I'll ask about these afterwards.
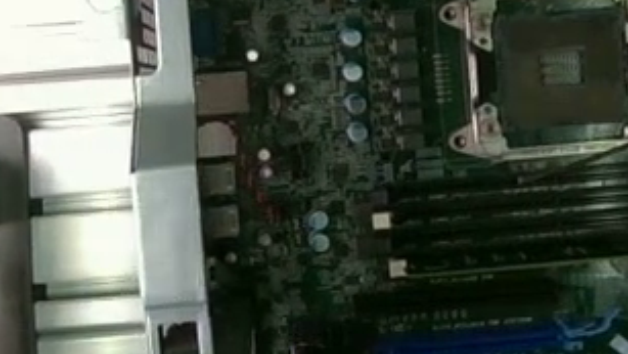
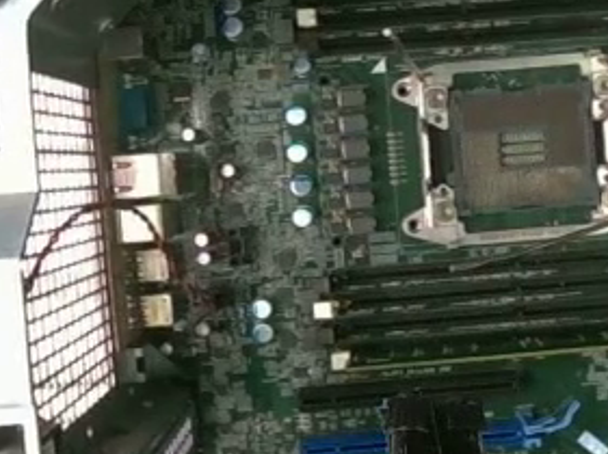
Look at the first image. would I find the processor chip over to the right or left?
right
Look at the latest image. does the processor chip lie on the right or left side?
right
